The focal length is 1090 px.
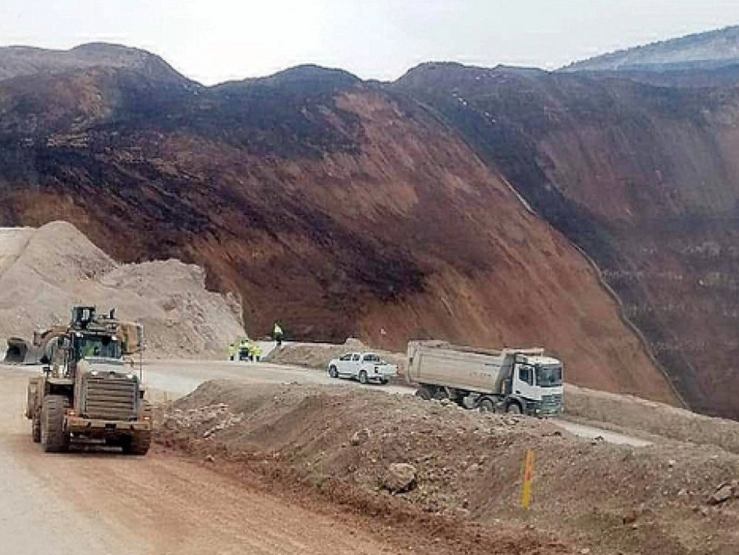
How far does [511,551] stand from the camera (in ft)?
42.1

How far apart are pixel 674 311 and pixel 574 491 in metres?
67.5

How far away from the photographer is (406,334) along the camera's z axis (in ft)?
221

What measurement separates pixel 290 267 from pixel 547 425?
5317 cm

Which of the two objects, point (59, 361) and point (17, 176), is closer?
point (59, 361)

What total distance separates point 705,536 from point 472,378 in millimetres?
25980

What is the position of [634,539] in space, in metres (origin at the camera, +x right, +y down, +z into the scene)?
(2.94, 2.91, 12.25)

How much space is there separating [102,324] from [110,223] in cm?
4875

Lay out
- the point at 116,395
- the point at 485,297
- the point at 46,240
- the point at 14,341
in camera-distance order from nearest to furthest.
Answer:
1. the point at 116,395
2. the point at 14,341
3. the point at 46,240
4. the point at 485,297

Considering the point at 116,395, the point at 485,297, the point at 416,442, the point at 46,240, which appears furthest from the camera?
the point at 485,297

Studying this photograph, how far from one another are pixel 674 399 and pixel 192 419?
50770mm

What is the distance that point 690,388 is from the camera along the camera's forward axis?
71.7m

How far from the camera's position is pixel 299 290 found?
69.6 m

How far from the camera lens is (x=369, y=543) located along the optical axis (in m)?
13.3

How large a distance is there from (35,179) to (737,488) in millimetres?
65981

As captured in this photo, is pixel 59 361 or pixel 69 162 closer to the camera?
pixel 59 361

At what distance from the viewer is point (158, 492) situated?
16350 millimetres

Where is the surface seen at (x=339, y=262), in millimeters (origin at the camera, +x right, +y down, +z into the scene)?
(-1944, -983, 71539)

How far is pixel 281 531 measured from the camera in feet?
45.2

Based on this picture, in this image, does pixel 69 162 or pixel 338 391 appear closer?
pixel 338 391

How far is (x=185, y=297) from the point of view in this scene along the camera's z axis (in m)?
59.7

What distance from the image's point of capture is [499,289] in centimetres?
7355

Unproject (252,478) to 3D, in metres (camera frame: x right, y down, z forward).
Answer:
(-1.93, 3.33, 18.07)
